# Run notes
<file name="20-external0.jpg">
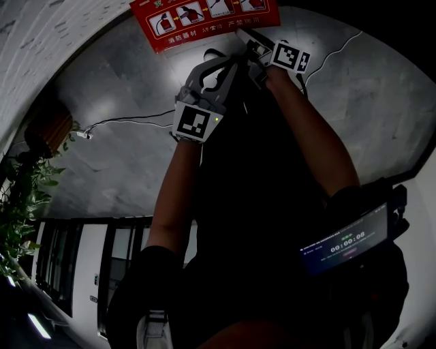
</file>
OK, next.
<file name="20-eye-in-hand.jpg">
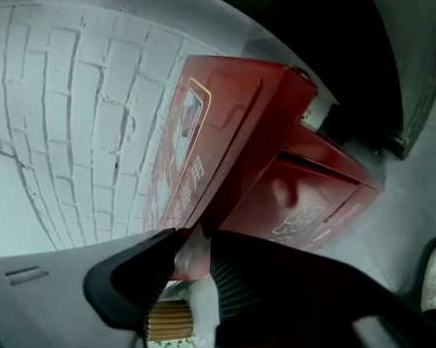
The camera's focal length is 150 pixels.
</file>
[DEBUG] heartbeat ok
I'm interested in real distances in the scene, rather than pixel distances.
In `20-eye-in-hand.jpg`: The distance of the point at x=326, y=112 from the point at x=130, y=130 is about 519 millimeters.
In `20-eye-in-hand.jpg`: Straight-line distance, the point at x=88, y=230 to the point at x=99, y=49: 616 millimeters.
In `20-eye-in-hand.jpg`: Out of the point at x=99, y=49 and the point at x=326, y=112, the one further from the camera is the point at x=326, y=112.
